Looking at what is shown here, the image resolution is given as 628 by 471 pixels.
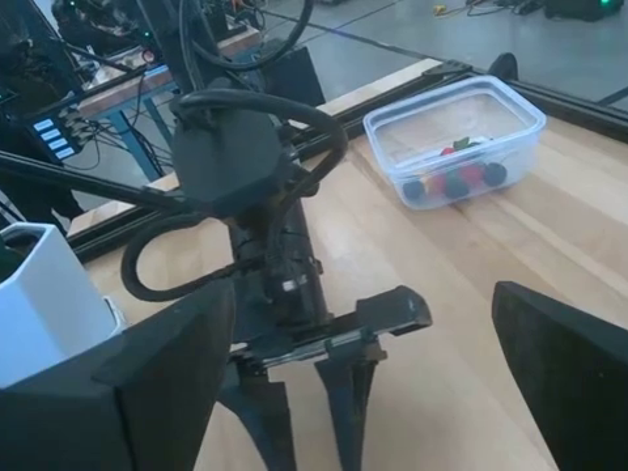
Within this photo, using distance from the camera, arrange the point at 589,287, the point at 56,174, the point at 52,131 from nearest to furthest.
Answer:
the point at 589,287
the point at 56,174
the point at 52,131

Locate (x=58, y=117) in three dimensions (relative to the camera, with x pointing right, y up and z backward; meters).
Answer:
(-1.154, 0.536, -1.940)

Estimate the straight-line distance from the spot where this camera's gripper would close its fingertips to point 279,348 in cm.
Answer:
17.5

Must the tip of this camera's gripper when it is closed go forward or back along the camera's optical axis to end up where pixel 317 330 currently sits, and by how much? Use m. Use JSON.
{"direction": "forward", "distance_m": 0.157}

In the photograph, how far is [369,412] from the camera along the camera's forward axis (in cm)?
30.8

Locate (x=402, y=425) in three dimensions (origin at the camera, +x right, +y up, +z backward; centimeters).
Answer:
(6.2, -13.3, -29.2)

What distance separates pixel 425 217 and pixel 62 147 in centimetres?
203.7

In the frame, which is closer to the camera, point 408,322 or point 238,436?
point 408,322

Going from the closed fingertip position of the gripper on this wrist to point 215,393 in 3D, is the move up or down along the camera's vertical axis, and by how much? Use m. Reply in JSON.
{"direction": "down", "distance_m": 0.017}

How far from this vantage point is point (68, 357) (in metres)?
0.40

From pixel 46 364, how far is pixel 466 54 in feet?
11.24

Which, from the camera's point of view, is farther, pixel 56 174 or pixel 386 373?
pixel 56 174

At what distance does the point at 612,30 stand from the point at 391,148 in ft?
10.05

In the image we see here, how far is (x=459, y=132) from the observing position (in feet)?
1.77

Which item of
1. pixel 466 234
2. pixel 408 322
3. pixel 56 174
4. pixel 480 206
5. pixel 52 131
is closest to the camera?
pixel 408 322

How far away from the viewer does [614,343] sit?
69mm

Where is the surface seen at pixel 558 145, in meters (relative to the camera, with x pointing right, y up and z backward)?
(0.283, 0.104, -0.475)

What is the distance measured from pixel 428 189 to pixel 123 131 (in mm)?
1885

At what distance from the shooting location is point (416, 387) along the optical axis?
30.9cm

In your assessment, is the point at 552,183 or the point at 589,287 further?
the point at 552,183

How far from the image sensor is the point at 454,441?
0.890 feet

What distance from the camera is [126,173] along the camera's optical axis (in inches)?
87.60

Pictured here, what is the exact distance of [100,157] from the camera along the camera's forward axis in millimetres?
2134

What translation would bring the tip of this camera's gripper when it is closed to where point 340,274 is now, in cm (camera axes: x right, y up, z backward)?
(1.3, -2.1, -32.5)

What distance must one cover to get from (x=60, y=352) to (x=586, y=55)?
10.214 ft

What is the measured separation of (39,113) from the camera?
191.7cm

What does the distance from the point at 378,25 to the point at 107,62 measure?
3.19m
